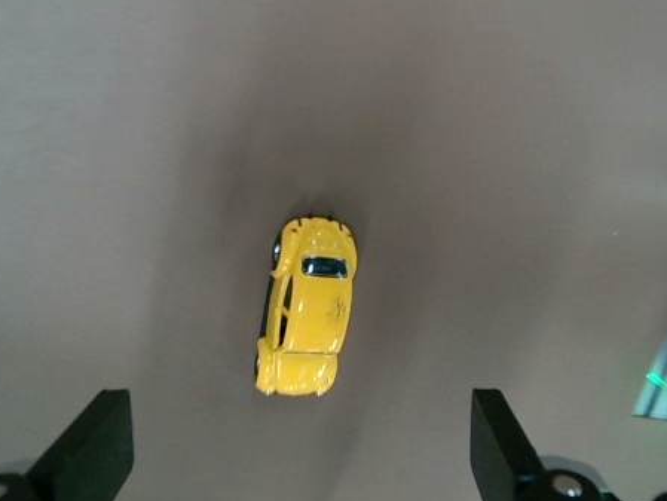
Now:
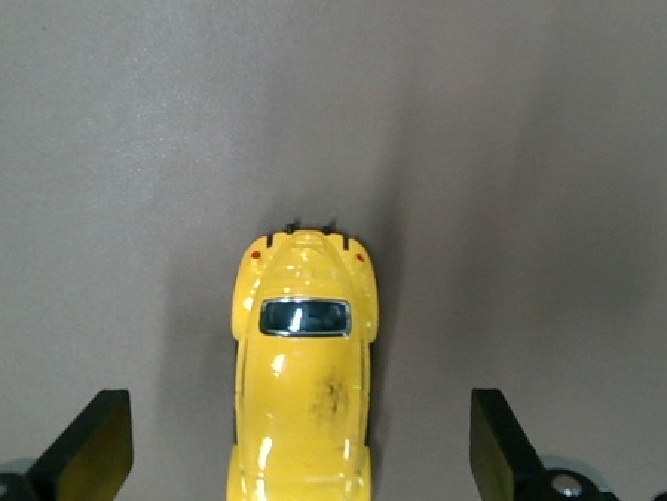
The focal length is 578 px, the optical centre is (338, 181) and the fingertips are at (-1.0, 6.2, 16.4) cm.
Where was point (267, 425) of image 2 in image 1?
[302, 320]
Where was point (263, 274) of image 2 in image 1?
[299, 242]
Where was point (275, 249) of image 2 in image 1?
[303, 227]
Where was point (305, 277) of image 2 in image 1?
[321, 244]
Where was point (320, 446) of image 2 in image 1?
[328, 334]
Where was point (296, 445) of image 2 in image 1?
[316, 332]
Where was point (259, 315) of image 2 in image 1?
[299, 264]
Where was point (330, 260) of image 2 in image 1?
[334, 236]
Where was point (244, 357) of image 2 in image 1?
[289, 285]
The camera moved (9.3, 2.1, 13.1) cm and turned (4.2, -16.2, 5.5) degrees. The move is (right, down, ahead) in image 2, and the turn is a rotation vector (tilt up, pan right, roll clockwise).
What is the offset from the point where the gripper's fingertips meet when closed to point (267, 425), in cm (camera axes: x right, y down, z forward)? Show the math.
Same point in image 1: (302, 320)
Lens distortion: small
Corrected for the turn = (302, 320) rotated by (-4.2, 16.2, -5.5) degrees = (485, 365)
Parallax in x = 485 - 267 = 218 px
Pixels from centre = 485 - 338 = 147 px
Depth = (focal length × move right - pixels from centre × move ahead) / parallax = (578 × 9.3 - 147 × 13.1) / 218 = (5375.4 - 1925.7) / 218 = 3449.7 / 218 = 15.8 cm
Right of the camera = (x - centre x) × depth / focal length = (267 - 338) × 15.8 / 578 = -1.9 cm
Down from the camera = (y - centre y) × depth / focal length = (425 - 181) × 15.8 / 578 = 6.7 cm
From the fingertips = (right, down, depth) - fingertips = (-1.9, 6.7, 15.8) - (-1.0, 6.2, 16.4) = (-0.9, 0.5, -0.6) cm
Between the fingers? yes
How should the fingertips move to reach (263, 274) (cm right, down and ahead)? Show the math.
Same point in image 1: (299, 242)
Lens distortion: small
Corrected for the turn = (299, 242) rotated by (-4.2, 16.2, -5.5) degrees = (473, 283)
Parallax in x = 473 - 263 = 210 px
Pixels from centre = 473 - 338 = 135 px
Depth = (focal length × move right - pixels from centre × move ahead) / parallax = (578 × 9.3 - 135 × 13.1) / 210 = (5375.4 - 1768.5) / 210 = 3606.9 / 210 = 17.2 cm
Right of the camera = (x - centre x) × depth / focal length = (263 - 338) × 17.2 / 578 = -2.2 cm
Down from the camera = (y - centre y) × depth / focal length = (274 - 181) × 17.2 / 578 = 2.8 cm
From the fingertips = (right, down, depth) - fingertips = (-2.2, 2.8, 17.2) - (-1.0, 6.2, 16.4) = (-1.2, -3.4, 0.8) cm
Between the fingers? no
